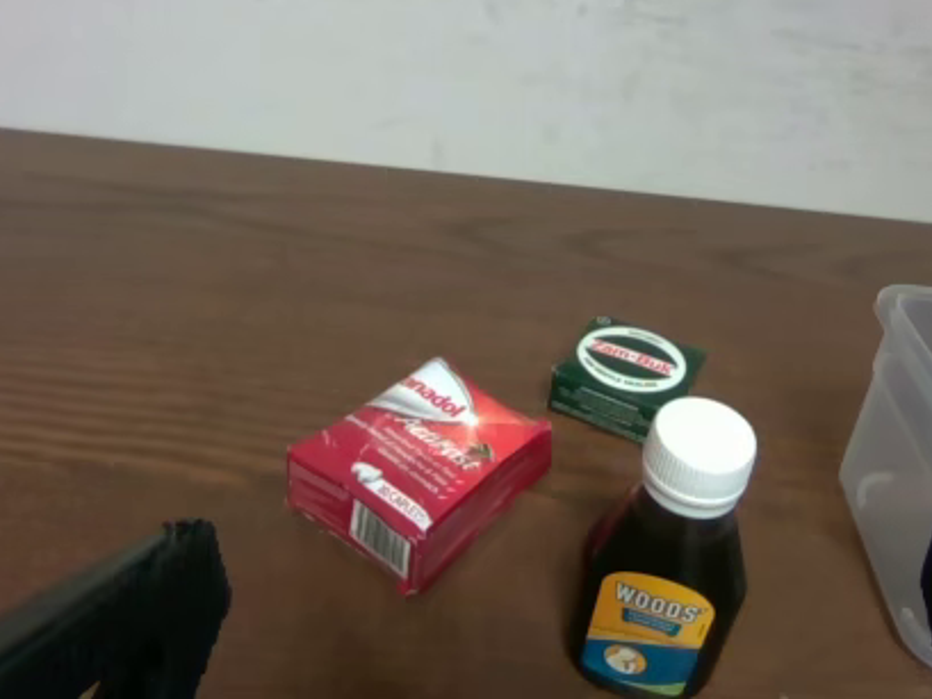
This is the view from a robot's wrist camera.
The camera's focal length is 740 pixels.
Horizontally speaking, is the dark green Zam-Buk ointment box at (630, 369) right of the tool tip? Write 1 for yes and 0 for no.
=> 1
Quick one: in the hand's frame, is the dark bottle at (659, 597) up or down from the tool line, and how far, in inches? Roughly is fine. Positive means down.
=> 4
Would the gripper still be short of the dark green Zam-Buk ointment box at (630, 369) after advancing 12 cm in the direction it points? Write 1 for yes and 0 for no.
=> 1
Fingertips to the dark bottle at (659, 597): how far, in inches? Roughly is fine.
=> 6
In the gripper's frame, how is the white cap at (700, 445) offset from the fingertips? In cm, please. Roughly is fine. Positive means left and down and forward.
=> (-4, 6, 9)
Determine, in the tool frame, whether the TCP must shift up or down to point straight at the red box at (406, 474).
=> down
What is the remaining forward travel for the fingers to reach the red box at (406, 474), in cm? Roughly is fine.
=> 15
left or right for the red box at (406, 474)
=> left
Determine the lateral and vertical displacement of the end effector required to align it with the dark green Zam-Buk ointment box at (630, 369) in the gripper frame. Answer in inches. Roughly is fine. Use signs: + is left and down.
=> (-1, 5)
